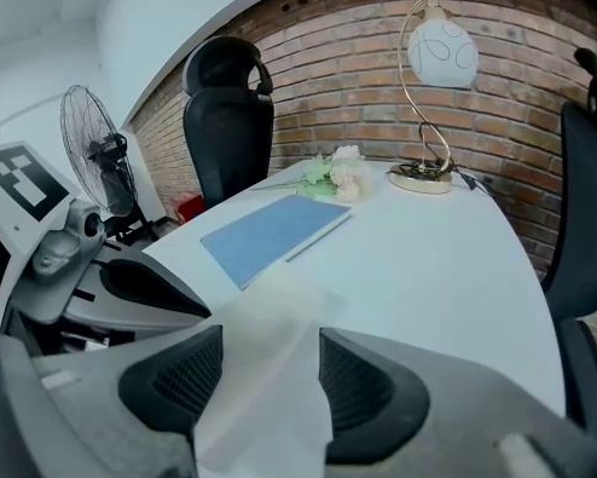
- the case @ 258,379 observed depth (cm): 11.8
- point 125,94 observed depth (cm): 98.4
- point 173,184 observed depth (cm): 159.0
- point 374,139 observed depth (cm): 59.3
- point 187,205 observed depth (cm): 126.0
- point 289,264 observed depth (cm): 22.3
